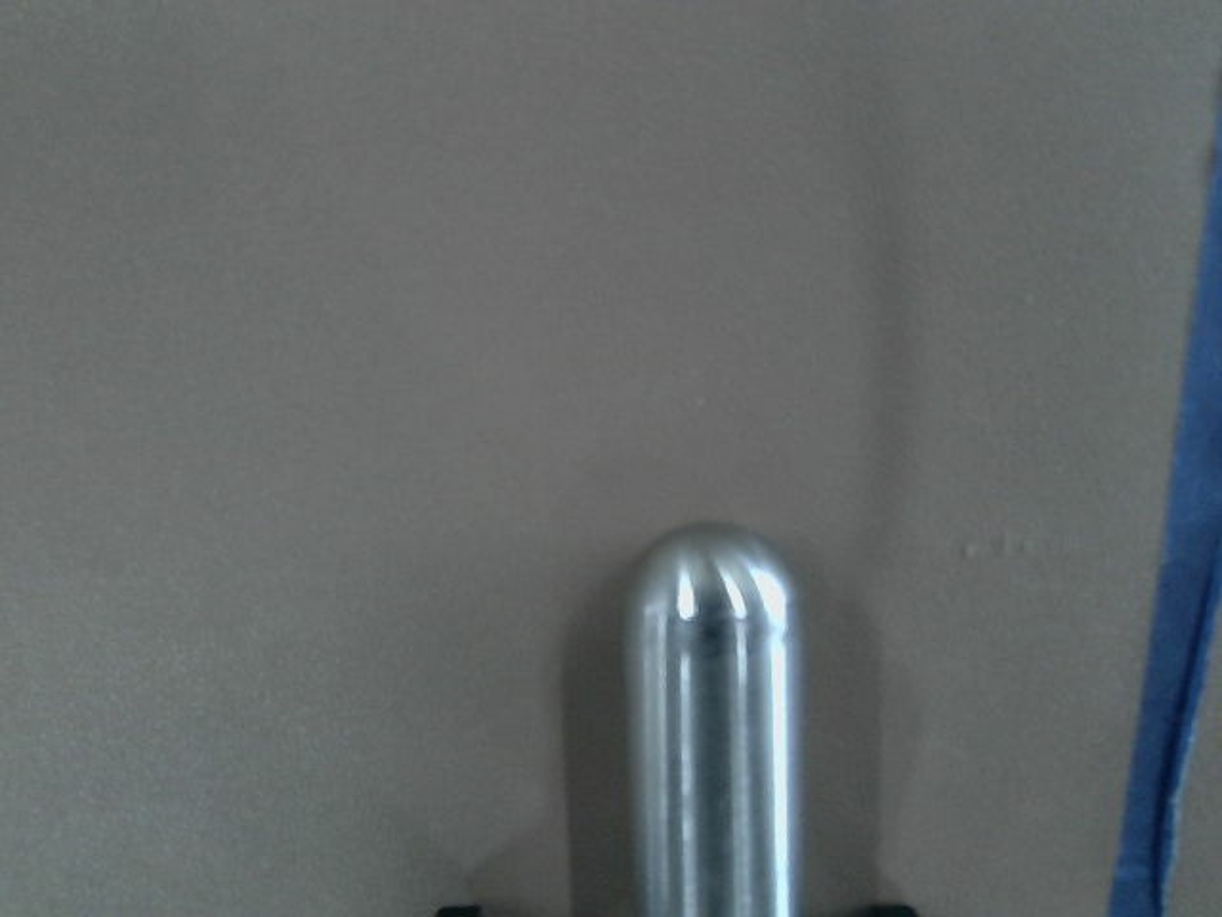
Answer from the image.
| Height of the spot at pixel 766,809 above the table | 15 mm |
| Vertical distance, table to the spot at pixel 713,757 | 17 mm |
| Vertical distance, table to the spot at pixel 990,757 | 0 mm |
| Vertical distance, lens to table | 127 mm |
